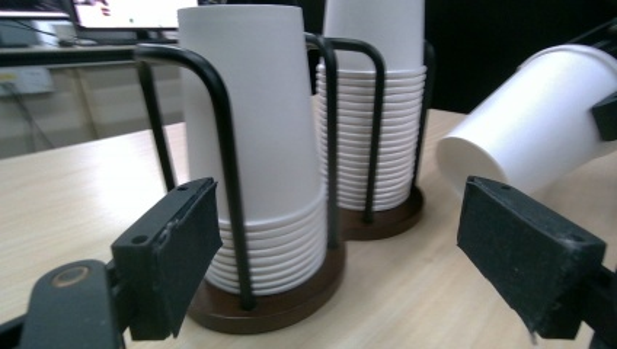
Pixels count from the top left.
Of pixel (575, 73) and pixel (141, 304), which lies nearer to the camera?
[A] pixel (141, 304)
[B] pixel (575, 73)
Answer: [A] pixel (141, 304)
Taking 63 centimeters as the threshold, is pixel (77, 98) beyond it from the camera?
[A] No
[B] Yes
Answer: [B] Yes
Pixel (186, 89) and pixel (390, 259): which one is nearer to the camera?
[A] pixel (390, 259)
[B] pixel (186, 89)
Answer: [B] pixel (186, 89)
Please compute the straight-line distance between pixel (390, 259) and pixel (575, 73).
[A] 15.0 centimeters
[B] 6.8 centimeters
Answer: [A] 15.0 centimeters
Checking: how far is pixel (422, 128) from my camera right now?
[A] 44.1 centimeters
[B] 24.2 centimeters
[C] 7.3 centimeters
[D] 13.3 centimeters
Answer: [B] 24.2 centimeters
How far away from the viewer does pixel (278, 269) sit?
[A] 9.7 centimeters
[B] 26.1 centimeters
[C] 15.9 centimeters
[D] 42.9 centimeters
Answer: [C] 15.9 centimeters
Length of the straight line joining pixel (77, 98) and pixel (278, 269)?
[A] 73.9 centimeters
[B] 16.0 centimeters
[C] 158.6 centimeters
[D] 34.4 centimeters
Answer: [C] 158.6 centimeters
